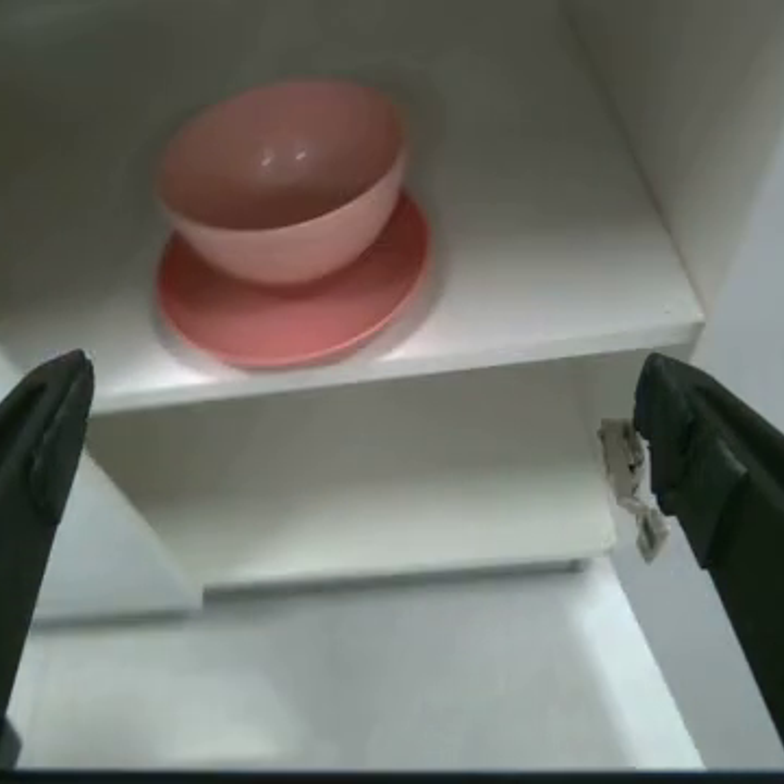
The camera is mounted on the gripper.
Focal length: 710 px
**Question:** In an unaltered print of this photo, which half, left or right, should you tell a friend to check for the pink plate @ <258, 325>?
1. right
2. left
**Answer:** 2

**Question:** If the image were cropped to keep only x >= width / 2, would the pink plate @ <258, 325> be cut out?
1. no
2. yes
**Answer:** 2

